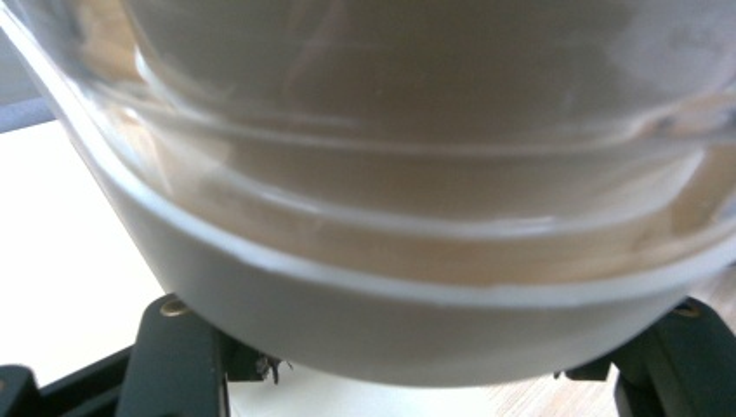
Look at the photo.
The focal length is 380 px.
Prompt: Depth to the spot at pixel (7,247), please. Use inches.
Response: That's 11.1 in.

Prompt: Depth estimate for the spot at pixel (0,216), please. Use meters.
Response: Roughly 0.308 m from the viewpoint.

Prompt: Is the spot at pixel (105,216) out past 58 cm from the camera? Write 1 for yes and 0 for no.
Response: 0

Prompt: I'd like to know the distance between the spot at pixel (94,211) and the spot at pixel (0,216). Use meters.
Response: About 0.073 m.

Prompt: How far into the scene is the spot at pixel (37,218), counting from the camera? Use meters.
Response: About 0.306 m from the camera.

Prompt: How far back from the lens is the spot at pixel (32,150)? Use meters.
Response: Looks like 0.372 m.

